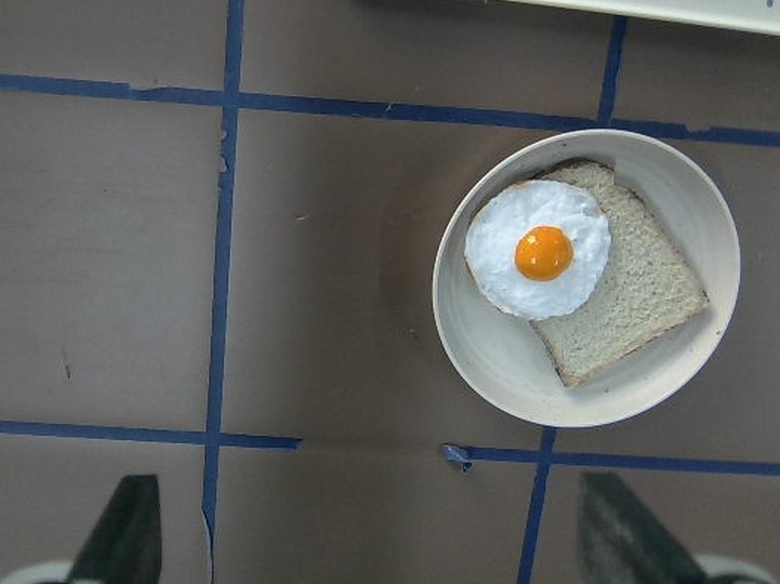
the plate @ <494, 347> width across	19.9 centimeters
range to the plate @ <494, 347>	47.4 centimeters
